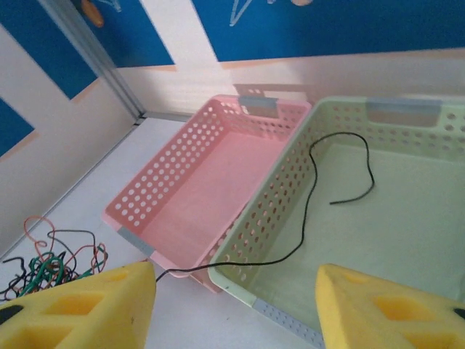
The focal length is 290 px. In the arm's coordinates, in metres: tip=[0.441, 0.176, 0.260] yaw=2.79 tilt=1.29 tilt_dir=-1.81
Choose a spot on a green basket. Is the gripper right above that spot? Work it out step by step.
Green basket: pixel (280, 197)
Where the gripper would land: below the picture
Gap right in the picture ≈ -0.011 m
Gap up in the picture ≈ 0.198 m
Picture right, in the arm's axes = (cos(yaw), sin(yaw)) = (cos(2.79), sin(2.79)) = (-0.939, 0.344)
Picture up, in the arm's axes = (-sin(yaw), cos(yaw)) = (-0.344, -0.939)
Move = gap right × picture right + gap up × picture up = -0.011 × (-0.939, 0.344) + 0.198 × (-0.344, -0.939) = (-0.058, -0.190) m
New position = tip + move = (0.441, 0.176) + (-0.058, -0.190) = (0.383, -0.014) m
Length of the move = √((-0.058)² + (-0.190)²) = 0.199 m
Lined up (within 0.02 m)? 0.199 ≥ 0.02, so no
